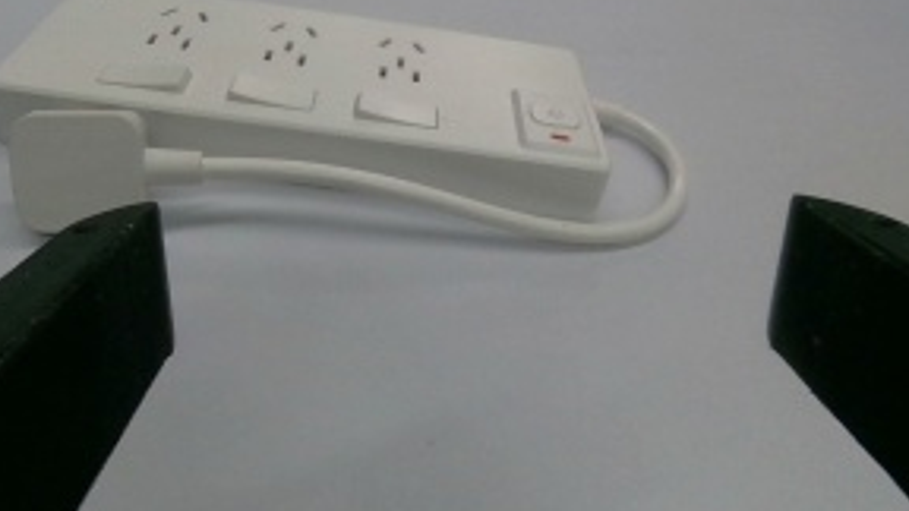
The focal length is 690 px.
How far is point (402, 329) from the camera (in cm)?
20.2
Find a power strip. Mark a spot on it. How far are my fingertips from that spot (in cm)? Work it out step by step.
Where the fingertips would meet: pixel (456, 235), depth: about 11.4 cm
Power strip: pixel (440, 108), depth: about 24.9 cm
Ahead = object depth - fingertip depth = 24.9 - 11.4 = 13.5 cm
Right of the fingertips: about 0.6 cm
Down from the fingertips: about -3.7 cm
Distance = sqrt(ahead^2 + right^2 + down^2) = sqrt(13.5^2 + 0.6^2 + (-3.7)^2) = 14.0 cm
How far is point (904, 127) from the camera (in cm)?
34.4
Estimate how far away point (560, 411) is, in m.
0.187
